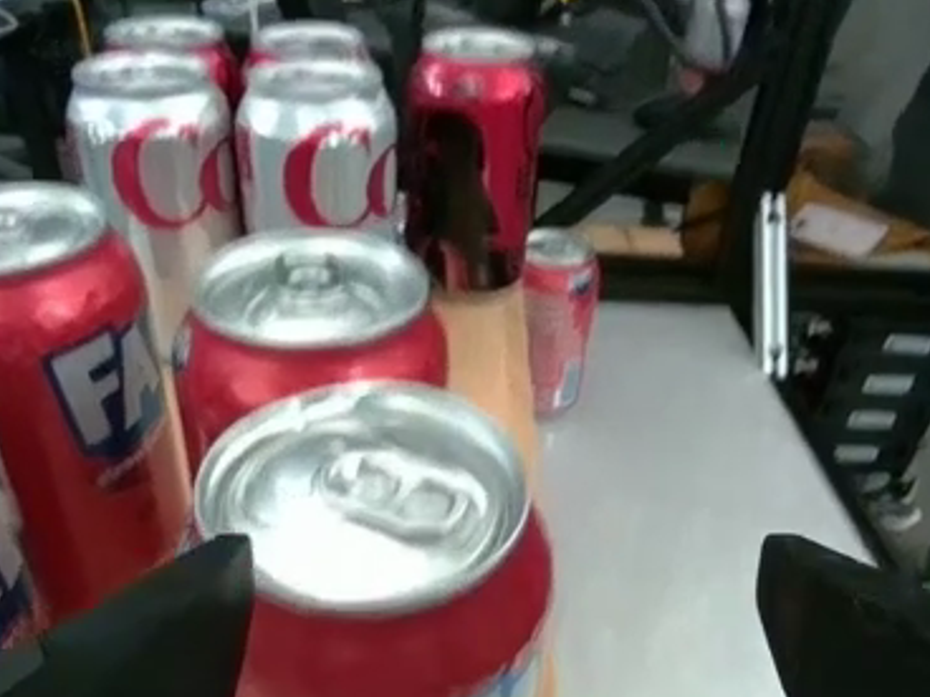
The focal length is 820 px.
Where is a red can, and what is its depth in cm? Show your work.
Pixel: (476, 92)
Opposite edges: (476, 29), (476, 289)
Size in the image = 289 - 29 = 260 px
Physical size ≈ 12.3 cm
Distance = focal length * physical size / size in the image = 820 * 12.3 / 260 = 38.8 cm
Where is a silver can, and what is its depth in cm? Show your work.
Pixel: (319, 137)
Opposite edges: (238, 150), (395, 150)
Size in the image = 395 - 238 = 157 px
Physical size ≈ 6.2 cm
Distance = focal length * physical size / size in the image = 820 * 6.2 / 157 = 32.4 cm
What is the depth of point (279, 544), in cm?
12.2
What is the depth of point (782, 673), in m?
0.099
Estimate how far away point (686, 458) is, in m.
0.579
